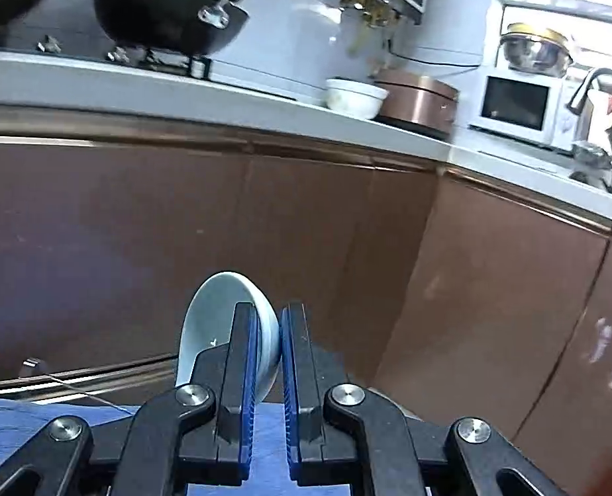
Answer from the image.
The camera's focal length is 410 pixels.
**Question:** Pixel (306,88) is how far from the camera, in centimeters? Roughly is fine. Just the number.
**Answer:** 129

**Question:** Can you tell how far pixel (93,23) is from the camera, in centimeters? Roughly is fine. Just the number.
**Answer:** 74

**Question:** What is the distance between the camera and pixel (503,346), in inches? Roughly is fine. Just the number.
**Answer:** 35

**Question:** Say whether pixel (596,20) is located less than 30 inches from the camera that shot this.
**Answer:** nope

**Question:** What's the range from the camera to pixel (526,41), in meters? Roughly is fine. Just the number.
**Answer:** 1.15

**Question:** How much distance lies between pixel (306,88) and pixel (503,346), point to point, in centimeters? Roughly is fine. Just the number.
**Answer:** 99

